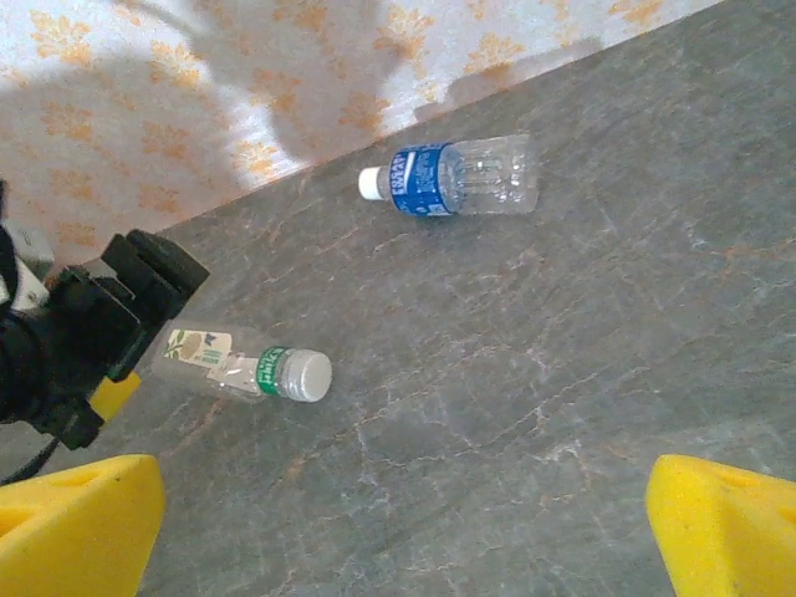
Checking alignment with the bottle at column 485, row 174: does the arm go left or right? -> Right.
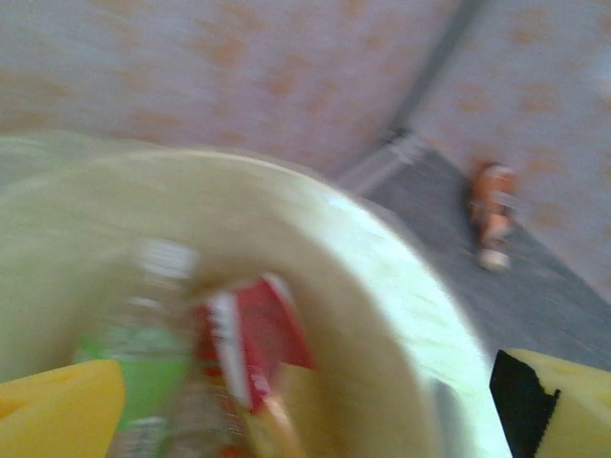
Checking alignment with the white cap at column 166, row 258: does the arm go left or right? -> Left.
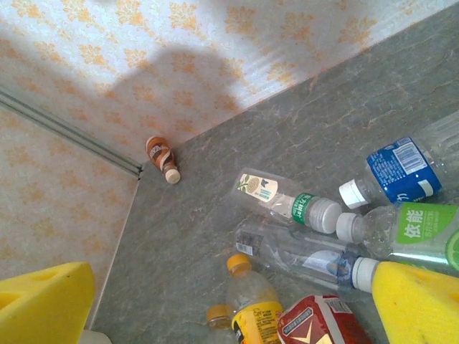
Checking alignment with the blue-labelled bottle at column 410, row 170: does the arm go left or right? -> Right.
